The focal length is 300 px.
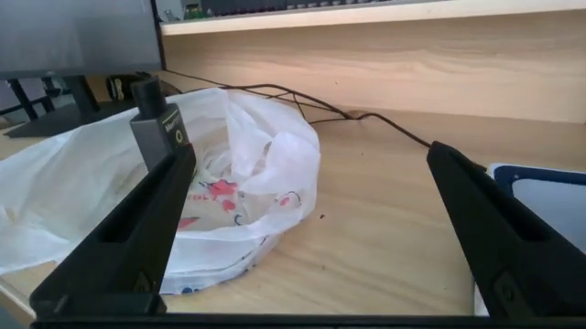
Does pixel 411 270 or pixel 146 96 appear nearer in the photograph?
pixel 411 270

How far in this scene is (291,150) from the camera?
322 mm

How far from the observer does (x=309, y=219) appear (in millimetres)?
312

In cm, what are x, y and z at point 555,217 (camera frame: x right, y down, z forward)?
(17.2, 3.4, 19.6)

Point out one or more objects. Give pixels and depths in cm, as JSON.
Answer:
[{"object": "scanner", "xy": [540, 206], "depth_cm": 20.5}]

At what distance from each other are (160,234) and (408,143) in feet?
1.325

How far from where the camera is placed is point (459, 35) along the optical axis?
17.50 inches

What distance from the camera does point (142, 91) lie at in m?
0.332

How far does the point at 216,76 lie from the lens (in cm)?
69.6

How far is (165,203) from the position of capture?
91 millimetres

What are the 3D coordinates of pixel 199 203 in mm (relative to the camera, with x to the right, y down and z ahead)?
(-110, 44, 352)

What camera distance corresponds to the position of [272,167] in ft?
1.122

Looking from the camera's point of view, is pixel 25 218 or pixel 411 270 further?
pixel 25 218

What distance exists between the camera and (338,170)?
15.33 inches

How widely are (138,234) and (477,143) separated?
450 mm

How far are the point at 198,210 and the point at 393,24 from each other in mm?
413

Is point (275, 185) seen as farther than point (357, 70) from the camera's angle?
No

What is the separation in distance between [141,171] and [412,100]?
454mm
